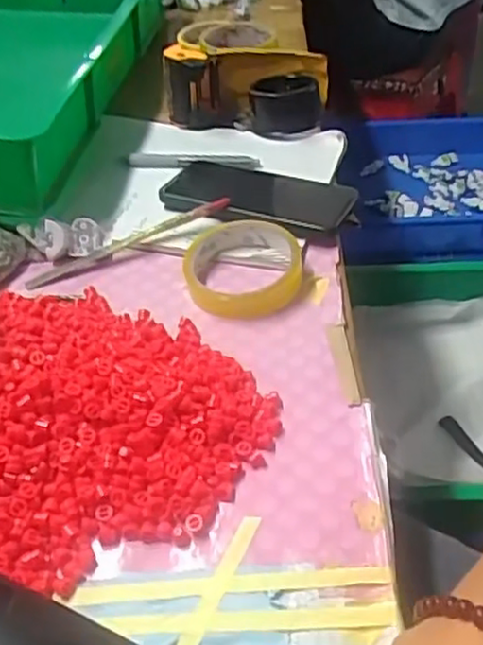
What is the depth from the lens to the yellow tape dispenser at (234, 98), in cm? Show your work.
Edge pixels: (164, 85), (327, 96)
Actual size parallel to the image plane ≈ 17.6 cm
Size in the image = √((327 - 164)² + (96 - 85)²) = 163 px
Focal length ≈ 690 px
Distance = focal length × actual size / size in the image = 690 × 17.6 / 163 = 74.5 cm
